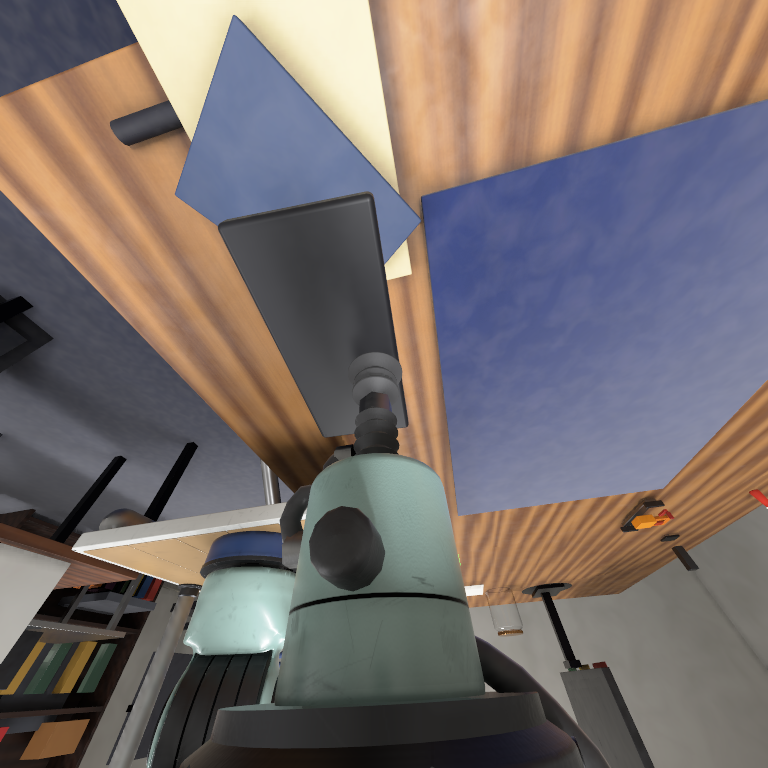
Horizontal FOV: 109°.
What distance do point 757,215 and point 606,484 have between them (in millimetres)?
740

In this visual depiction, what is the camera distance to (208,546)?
18.14 inches

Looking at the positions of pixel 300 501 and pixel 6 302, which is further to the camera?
pixel 6 302

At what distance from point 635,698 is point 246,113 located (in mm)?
4930

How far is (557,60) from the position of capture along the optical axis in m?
0.267

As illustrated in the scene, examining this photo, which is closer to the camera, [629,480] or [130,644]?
[629,480]

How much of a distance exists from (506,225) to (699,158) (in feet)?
0.700

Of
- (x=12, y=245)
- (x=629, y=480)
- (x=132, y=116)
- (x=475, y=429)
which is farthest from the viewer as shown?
(x=12, y=245)

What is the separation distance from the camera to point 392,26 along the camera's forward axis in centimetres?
24.9

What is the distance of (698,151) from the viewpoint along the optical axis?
1.008 feet

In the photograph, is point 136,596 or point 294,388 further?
point 136,596

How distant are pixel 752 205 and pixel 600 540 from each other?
1.373 m

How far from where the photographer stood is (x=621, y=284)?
40.8 cm

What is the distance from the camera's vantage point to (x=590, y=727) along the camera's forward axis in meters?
1.508

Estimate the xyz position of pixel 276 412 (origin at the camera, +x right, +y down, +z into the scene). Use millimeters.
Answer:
(-230, 61, 584)

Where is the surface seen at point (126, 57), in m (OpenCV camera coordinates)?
(-0.240, -0.304, 0.255)

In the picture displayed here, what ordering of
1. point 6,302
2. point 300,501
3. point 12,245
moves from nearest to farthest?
point 300,501, point 12,245, point 6,302

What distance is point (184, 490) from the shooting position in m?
2.231

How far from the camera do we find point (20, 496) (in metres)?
2.190

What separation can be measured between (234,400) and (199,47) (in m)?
0.477

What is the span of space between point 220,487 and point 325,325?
2631 mm

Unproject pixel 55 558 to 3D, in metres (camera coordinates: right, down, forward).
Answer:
(-1.325, 0.704, 1.102)

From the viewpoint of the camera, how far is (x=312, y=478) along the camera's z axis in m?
0.770
